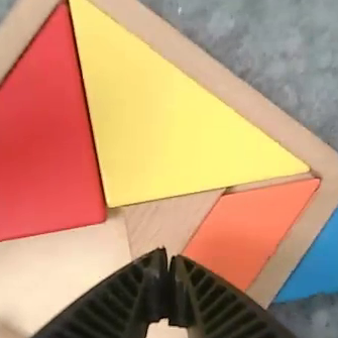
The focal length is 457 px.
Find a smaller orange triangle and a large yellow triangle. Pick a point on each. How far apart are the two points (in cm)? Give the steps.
Smaller orange triangle: pixel (251, 233), depth ≈ 15.2 cm
Large yellow triangle: pixel (166, 121), depth ≈ 14.8 cm
Difference in the image plane ≈ 4.6 cm
Depth difference = 15.2 - 14.8 = 0.4 cm
Straight-line distance = √(difference in the image plane² + depth difference²) = √(4.6² + 0.4²) = 4.6 cm
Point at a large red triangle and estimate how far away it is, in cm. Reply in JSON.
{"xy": [15, 172], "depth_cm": 14.2}
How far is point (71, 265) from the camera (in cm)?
15.3
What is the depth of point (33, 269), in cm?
15.2
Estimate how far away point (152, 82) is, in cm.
14.7
